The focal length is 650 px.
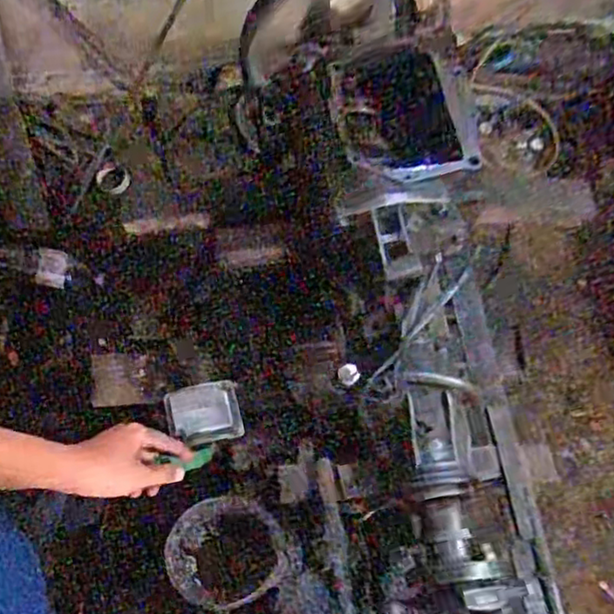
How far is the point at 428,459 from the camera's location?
0.65 m

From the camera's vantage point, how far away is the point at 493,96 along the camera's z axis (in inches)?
69.56

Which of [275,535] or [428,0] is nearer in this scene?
[275,535]

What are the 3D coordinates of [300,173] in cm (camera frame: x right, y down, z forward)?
(-1.4, -16.0, 85.9)

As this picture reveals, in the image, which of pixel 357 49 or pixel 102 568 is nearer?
pixel 102 568

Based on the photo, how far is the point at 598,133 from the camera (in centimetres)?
174.6

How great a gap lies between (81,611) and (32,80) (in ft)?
4.59

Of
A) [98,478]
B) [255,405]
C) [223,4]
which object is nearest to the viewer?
[98,478]

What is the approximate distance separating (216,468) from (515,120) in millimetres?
1363

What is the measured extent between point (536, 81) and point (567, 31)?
0.430ft

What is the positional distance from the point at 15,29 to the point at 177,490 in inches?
51.48

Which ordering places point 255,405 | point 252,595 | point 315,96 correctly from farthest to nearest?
point 315,96 → point 255,405 → point 252,595

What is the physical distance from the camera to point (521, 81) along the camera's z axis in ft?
5.81

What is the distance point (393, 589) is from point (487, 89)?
142.1 centimetres

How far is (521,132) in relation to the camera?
1781mm

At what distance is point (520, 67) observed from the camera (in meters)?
1.83

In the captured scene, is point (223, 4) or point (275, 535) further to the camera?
point (223, 4)

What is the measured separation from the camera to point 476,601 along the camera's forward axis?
0.60 metres

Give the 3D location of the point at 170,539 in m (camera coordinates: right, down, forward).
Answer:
(-0.146, 0.252, 0.666)

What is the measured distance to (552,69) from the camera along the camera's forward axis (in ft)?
5.96

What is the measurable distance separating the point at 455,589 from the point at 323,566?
0.414ft

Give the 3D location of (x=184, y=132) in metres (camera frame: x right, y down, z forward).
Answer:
(-0.172, -0.233, 0.921)

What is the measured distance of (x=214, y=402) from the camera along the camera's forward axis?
755mm
